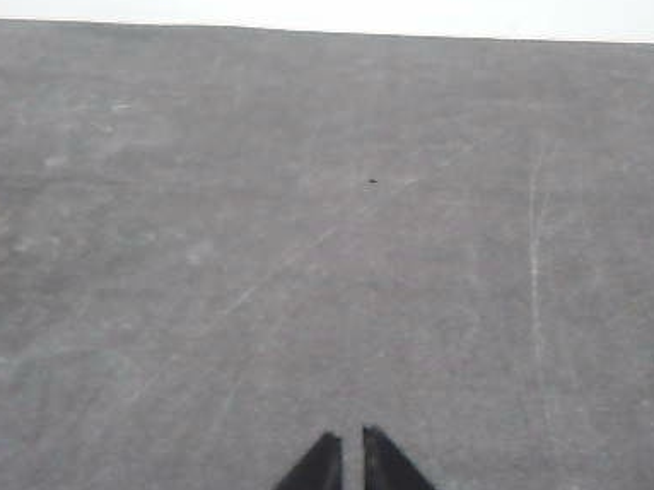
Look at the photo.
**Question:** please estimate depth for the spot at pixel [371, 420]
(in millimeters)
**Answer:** about 286 mm

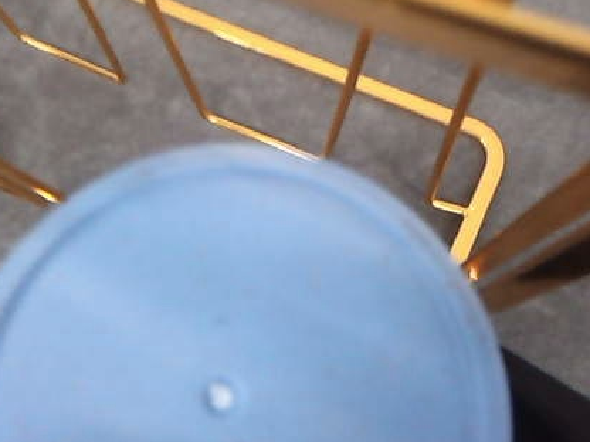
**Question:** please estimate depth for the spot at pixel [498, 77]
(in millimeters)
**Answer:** about 230 mm

